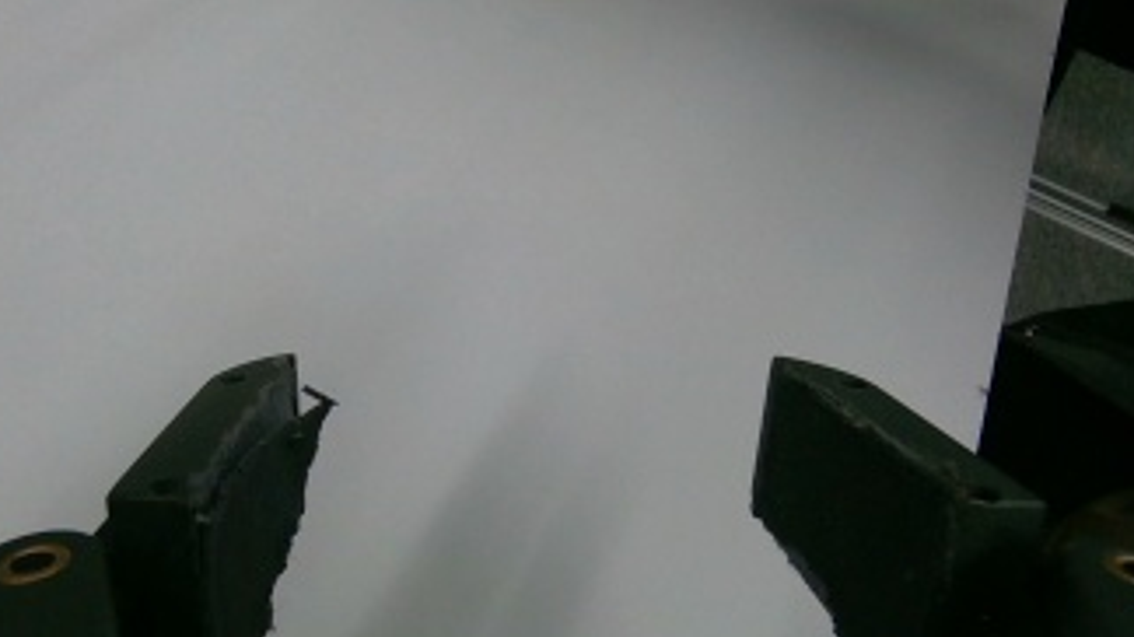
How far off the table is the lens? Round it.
18 centimetres
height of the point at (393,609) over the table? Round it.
0 centimetres
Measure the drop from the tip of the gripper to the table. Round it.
8 centimetres
